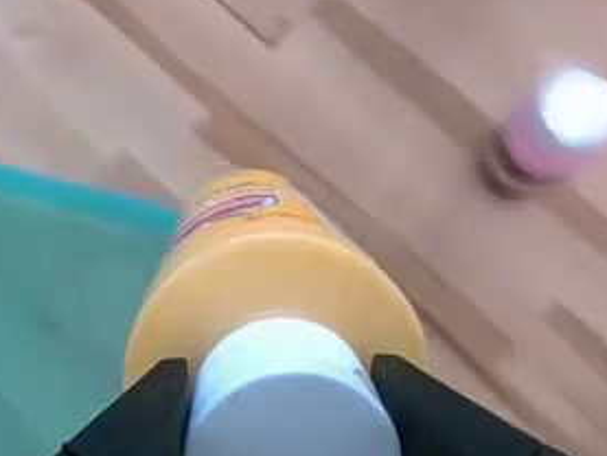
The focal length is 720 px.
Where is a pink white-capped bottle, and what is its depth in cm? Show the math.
Location: (564, 126)
Edge pixels: (521, 102), (581, 167)
Size in pixels = sqrt((581 - 521)**2 + (167 - 102)**2) = 88 px
Physical size ~ 3.1 cm
Depth = focal length * physical size / size in pixels = 720 * 3.1 / 88 = 25.4 cm
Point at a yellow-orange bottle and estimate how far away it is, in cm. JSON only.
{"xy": [277, 308], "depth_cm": 10.8}
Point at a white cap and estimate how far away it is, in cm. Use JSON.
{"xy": [290, 430], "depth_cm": 8.5}
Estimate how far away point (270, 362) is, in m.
0.087
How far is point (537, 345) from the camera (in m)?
0.329
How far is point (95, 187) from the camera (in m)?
0.366
